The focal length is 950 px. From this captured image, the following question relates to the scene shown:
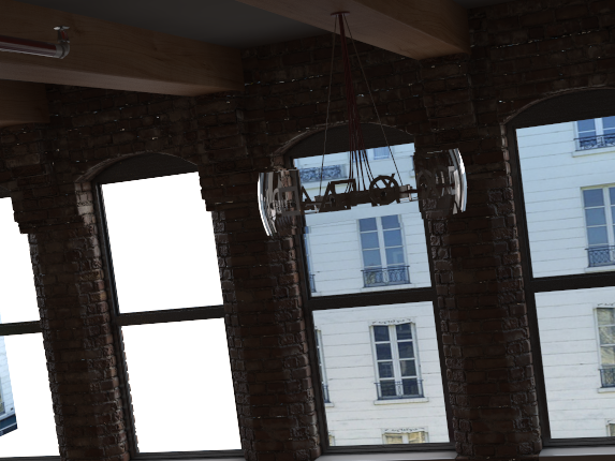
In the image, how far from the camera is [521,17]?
5.43 m

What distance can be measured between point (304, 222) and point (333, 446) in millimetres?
3283

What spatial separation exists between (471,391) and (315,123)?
1920 millimetres

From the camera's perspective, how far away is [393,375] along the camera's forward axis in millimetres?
6126

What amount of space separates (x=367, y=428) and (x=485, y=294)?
1.25m

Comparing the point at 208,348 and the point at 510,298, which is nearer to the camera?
the point at 510,298

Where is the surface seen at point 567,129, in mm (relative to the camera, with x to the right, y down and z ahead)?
(1557, -608, 5620)

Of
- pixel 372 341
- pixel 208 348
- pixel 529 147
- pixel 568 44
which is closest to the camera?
pixel 568 44

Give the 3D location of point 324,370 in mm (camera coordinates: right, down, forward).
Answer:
(116, 928, 6294)

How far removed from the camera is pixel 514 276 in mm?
5673

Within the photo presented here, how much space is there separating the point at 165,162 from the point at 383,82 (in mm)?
1693

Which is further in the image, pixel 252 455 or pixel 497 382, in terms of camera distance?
pixel 252 455

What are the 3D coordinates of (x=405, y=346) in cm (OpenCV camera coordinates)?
(63, 75, 608)

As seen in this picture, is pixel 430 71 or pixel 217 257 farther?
pixel 217 257

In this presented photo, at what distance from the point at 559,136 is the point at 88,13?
2.82 m

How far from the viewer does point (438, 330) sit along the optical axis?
236 inches

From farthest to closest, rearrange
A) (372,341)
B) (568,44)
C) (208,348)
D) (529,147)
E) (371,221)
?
(208,348) → (372,341) → (529,147) → (568,44) → (371,221)

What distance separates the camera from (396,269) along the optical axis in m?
6.08

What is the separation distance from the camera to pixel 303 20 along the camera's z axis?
373 centimetres

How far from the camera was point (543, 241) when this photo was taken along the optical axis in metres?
5.73

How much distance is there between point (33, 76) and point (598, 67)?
3029mm

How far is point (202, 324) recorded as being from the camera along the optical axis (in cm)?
659

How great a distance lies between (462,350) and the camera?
5783 mm
